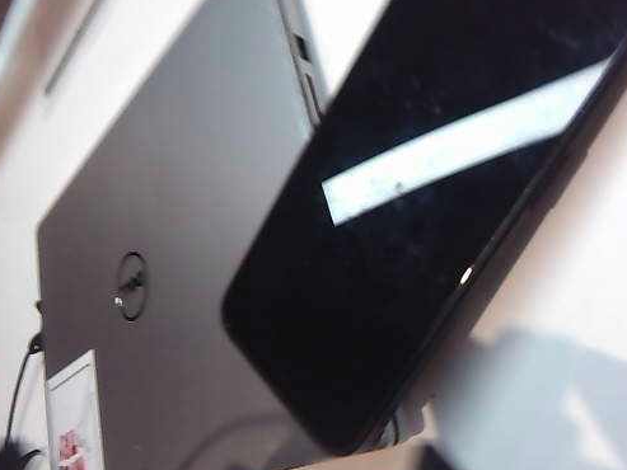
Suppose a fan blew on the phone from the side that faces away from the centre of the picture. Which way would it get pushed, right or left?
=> left
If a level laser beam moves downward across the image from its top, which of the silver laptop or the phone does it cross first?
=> the phone
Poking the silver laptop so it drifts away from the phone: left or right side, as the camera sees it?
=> right
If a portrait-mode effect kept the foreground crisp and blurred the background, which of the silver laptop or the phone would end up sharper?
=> the phone
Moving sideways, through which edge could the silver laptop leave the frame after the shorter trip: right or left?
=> left
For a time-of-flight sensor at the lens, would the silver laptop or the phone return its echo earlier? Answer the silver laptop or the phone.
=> the phone
